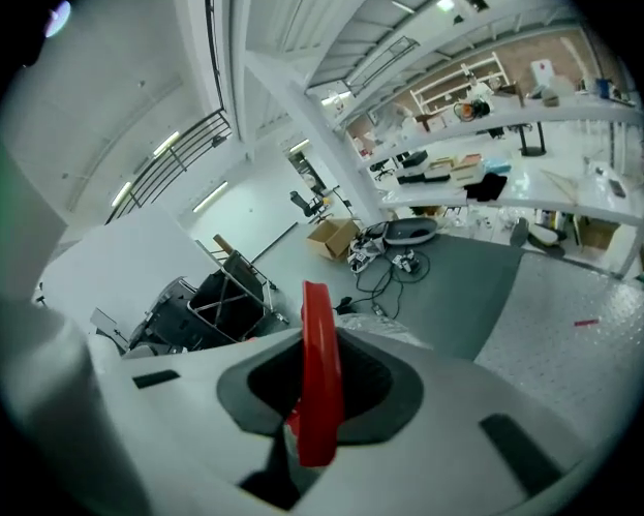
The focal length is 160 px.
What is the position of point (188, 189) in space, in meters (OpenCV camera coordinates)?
(-3.083, -1.547, 2.796)

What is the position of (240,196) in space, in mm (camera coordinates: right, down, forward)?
(-2427, -1795, 4161)

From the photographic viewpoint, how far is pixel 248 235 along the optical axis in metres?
4.502

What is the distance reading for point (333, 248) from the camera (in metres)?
1.597

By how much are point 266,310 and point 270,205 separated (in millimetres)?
3918

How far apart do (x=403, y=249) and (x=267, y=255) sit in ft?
12.237

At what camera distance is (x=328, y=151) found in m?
1.240

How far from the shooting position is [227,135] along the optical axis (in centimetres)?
282.2

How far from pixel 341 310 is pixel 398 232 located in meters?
0.867

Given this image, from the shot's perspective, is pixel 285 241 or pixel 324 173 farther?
pixel 324 173

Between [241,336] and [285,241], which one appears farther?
[285,241]

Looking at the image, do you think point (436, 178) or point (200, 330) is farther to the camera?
point (200, 330)

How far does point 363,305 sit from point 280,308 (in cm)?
105.9

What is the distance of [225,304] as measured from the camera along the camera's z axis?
1254mm

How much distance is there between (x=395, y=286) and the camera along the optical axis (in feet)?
3.382

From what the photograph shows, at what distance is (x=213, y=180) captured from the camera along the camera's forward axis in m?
3.340

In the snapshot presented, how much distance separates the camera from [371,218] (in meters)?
1.547
